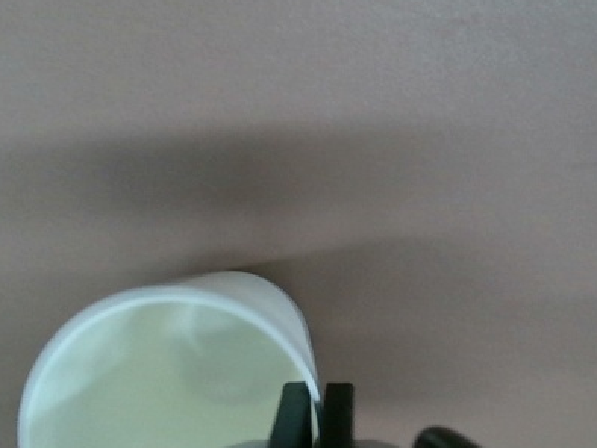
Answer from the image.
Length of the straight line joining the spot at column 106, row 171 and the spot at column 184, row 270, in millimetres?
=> 43mm.
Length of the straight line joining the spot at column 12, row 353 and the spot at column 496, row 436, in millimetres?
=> 184mm.
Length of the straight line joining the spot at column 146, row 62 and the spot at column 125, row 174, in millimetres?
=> 39mm.
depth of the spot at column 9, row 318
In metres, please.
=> 0.226m.
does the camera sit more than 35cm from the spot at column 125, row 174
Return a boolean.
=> False
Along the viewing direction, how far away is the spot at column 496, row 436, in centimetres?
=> 22.0cm.
